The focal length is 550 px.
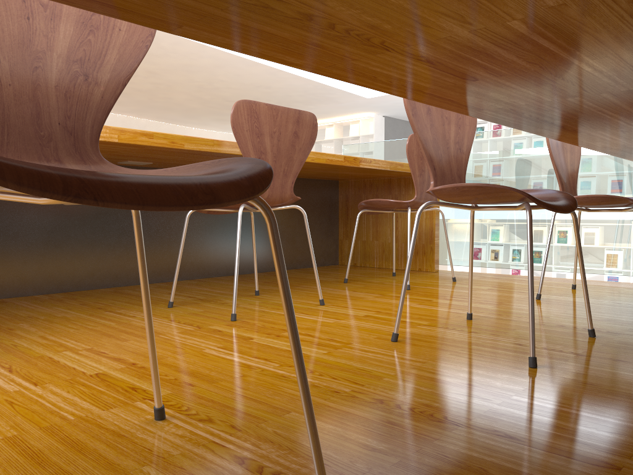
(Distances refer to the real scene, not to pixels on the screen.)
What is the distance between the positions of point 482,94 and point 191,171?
23.5 inches

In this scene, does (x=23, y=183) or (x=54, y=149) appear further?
(x=54, y=149)

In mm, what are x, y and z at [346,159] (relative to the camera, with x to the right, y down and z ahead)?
(139, -363, 2546)

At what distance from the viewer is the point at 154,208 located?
0.47m

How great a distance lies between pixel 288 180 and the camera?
6.26 feet

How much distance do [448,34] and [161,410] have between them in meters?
0.70

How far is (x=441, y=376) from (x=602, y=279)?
9.20 meters

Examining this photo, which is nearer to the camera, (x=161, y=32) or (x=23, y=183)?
(x=23, y=183)

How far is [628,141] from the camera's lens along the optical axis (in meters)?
1.70

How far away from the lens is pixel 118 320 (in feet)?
5.61

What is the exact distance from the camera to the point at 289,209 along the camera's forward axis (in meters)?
3.30

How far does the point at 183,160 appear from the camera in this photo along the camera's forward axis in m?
2.29

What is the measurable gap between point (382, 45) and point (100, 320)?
4.39ft

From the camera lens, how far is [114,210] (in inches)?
97.8

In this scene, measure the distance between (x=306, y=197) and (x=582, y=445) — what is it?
271cm

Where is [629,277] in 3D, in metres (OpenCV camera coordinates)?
(5.58, 0.71, 9.77)

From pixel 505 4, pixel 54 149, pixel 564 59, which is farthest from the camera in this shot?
pixel 564 59

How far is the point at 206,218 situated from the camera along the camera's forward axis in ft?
9.37

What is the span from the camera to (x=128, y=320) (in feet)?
5.65

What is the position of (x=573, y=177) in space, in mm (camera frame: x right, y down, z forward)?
(1079, -253, 2298)

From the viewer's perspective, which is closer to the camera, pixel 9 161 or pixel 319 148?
pixel 9 161

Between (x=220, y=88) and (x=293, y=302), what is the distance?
7859 millimetres

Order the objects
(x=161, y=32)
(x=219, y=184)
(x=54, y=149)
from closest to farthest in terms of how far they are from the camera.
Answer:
1. (x=219, y=184)
2. (x=54, y=149)
3. (x=161, y=32)
